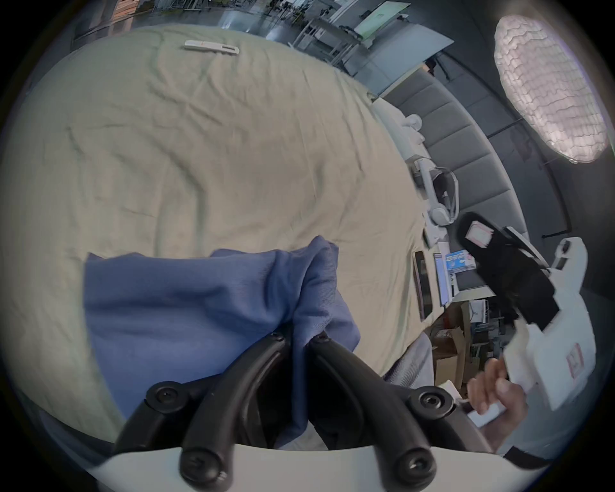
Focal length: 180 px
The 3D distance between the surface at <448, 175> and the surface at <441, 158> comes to 16 cm.
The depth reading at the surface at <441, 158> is 59 cm.
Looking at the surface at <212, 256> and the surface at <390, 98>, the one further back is the surface at <390, 98>.
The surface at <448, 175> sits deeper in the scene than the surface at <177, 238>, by 36 cm.
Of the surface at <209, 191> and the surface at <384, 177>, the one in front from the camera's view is the surface at <209, 191>.
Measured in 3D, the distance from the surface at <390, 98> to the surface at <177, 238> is 121 cm.
